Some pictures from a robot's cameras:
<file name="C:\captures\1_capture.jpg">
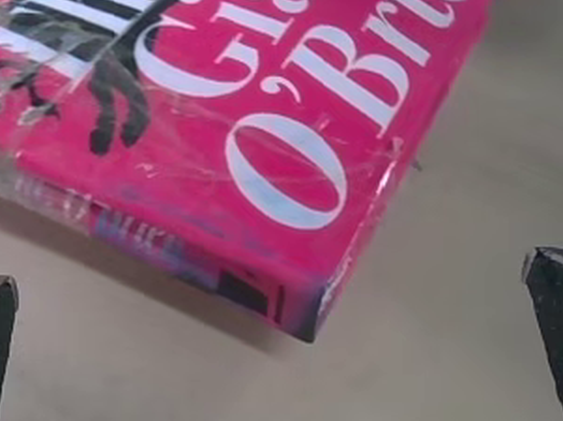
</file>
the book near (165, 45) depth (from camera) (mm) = 198
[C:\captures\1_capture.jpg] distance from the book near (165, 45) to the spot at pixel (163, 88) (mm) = 16
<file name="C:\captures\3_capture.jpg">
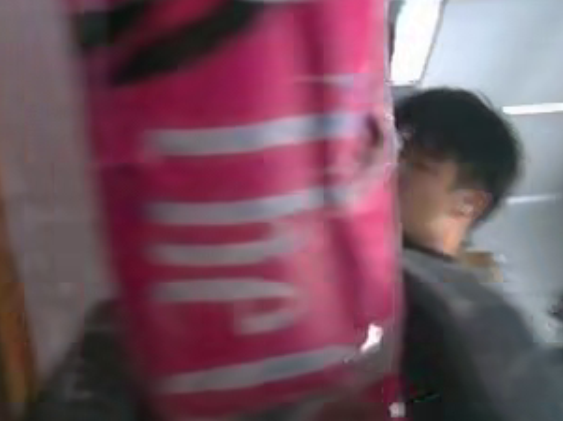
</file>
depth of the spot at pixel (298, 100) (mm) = 67
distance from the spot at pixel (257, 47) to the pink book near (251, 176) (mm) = 12
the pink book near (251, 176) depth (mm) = 60
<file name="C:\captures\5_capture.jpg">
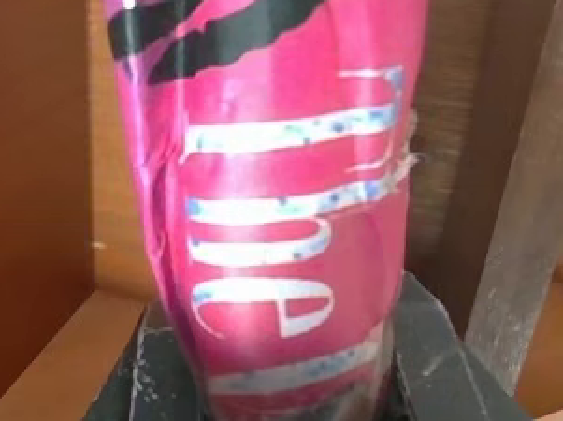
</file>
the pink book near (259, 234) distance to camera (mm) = 59
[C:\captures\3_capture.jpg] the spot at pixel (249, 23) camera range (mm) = 63
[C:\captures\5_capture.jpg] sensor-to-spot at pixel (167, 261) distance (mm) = 62
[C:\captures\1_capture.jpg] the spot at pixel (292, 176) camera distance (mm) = 180
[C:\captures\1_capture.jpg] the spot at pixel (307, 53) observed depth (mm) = 204
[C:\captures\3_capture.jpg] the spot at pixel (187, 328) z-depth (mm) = 64
